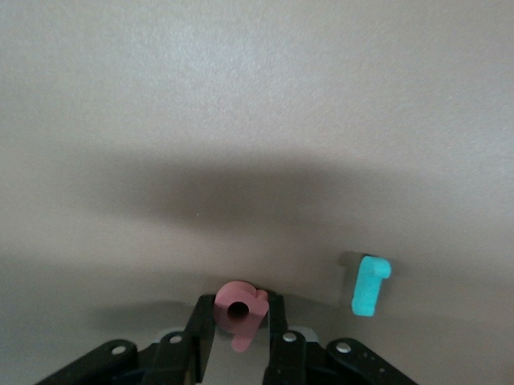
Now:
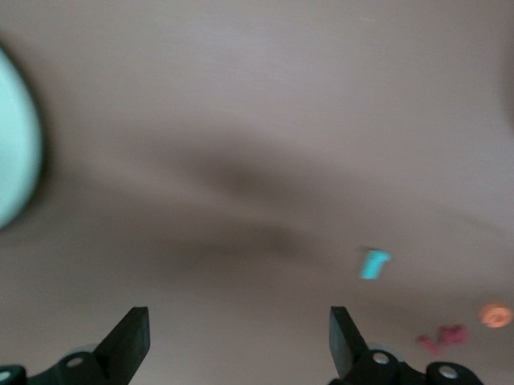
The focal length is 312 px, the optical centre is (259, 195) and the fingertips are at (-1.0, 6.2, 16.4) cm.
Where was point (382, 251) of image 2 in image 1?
[379, 258]
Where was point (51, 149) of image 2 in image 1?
out of view
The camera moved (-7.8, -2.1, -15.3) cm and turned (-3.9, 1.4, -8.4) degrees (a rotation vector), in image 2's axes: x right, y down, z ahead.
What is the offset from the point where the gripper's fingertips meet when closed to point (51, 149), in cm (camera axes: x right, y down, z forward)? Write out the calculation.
Match in image 1: out of view, so can't triangulate
Estimated depth ≈ 26.8 cm
Right of the camera = (x - centre x) × depth / focal length = (51 - 259) × 26.8 / 312 = -17.9 cm
Down from the camera = (y - centre y) × depth / focal length = (149 - 195) × 26.8 / 312 = -4.0 cm
From the fingertips = (right, down, depth) - fingertips = (-17.9, -4.0, 26.8) - (-1.0, 6.2, 16.4) = (-16.9, -10.2, 10.4) cm
Between the fingers? no
